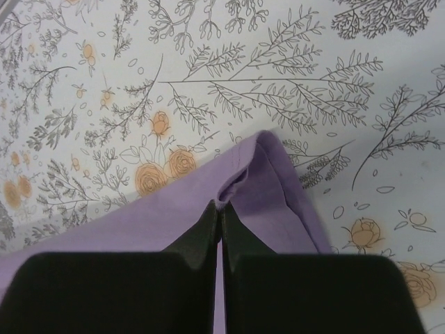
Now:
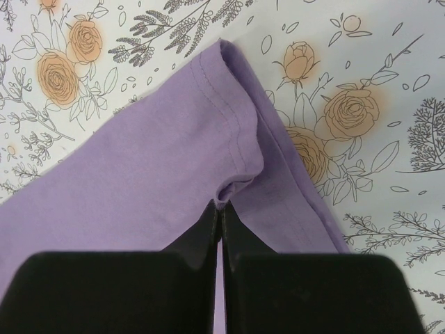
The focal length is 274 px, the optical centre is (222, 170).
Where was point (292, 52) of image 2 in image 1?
[360, 224]
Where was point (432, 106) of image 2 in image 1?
out of view
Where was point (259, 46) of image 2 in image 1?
[331, 211]
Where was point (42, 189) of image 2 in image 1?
hidden
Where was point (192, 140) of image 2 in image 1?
hidden
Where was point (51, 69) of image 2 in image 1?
[147, 175]
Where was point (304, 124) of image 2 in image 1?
hidden
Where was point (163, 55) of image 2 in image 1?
hidden
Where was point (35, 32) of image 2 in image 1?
[142, 146]
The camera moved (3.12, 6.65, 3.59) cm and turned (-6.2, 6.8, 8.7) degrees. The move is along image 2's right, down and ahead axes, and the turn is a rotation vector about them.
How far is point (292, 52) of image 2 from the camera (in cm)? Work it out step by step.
In image 1: (360, 224)
Lens distortion: small
Corrected for the turn = (360, 224) rotated by (6.2, -6.8, -8.7) degrees = (324, 174)
Disparity in y = 174 - 52 = 122 px
Pixels from centre = 174 - 170 = 4 px
Depth = (focal length * move down - pixels from centre * move ahead) / disparity = (274 * 6.65 - 4 * 3.59) / 122 = (1822.1 - 14.36) / 122 = 1807.74 / 122 = 14.8 cm
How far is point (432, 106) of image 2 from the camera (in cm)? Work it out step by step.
In image 1: out of view, so can't triangulate
Depth: about 13.3 cm
